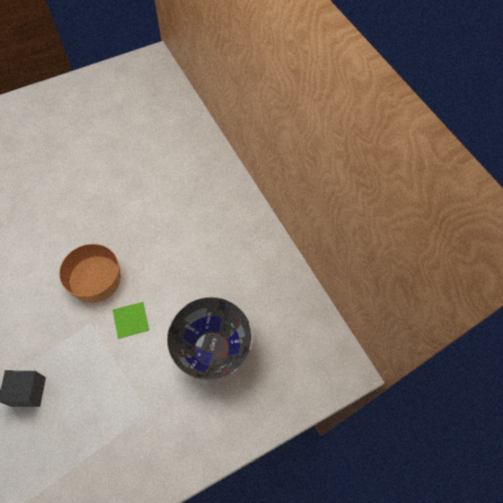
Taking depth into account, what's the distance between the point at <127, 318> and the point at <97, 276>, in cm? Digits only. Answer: 12
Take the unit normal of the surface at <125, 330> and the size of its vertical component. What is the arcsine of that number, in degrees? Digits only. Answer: 90
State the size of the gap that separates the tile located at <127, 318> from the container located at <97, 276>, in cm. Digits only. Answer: 3
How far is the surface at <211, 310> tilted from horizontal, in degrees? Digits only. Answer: 62
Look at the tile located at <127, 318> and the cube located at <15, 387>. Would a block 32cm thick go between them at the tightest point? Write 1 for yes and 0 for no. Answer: 0
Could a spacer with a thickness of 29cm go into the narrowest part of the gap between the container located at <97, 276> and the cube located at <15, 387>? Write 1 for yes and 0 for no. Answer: 0
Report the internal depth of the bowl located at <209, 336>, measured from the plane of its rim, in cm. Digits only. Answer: 9
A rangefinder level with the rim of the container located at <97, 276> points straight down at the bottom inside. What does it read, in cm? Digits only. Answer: 5
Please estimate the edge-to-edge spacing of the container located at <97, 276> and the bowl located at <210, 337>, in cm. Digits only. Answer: 17
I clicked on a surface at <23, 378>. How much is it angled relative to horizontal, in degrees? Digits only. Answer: 0
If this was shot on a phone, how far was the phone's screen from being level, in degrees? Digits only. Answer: 27
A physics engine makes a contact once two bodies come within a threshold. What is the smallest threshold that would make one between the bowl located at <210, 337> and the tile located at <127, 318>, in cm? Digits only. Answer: 9
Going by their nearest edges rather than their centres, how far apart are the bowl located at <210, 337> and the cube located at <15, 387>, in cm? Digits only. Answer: 26
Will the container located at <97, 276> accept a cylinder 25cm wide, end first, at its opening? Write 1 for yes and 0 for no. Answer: 0
